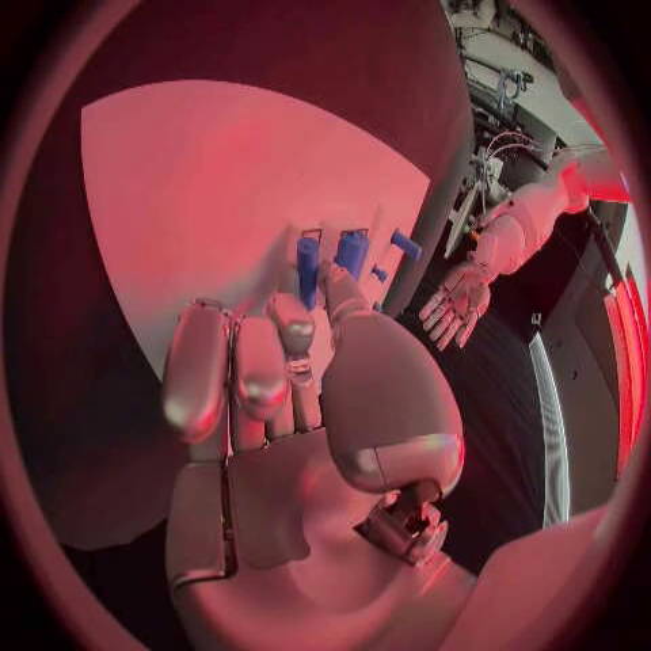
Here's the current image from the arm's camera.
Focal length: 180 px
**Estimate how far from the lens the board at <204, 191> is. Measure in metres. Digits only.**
0.074

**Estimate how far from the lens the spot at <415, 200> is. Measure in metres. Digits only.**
0.254

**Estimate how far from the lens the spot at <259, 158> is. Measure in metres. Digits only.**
0.086

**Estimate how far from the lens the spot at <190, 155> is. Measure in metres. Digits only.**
0.060

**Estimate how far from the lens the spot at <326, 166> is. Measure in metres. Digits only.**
0.119

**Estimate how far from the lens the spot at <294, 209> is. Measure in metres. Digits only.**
0.122

